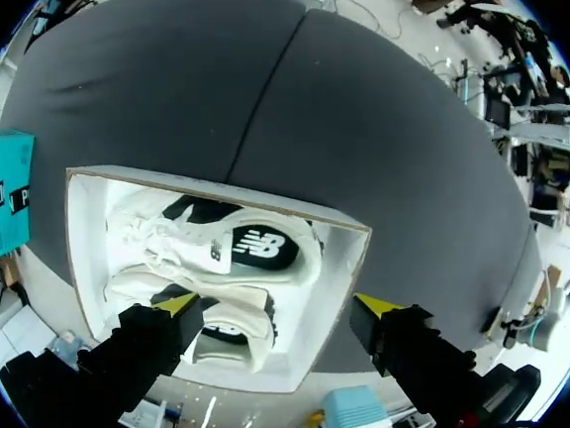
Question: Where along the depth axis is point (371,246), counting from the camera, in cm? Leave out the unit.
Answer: 32

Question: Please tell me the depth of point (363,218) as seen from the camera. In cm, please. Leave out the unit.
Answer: 31

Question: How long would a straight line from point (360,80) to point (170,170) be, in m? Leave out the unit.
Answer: 0.32

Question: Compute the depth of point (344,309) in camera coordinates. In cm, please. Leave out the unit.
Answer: 34

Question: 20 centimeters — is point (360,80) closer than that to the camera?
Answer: no

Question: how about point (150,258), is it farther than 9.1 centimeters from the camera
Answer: yes

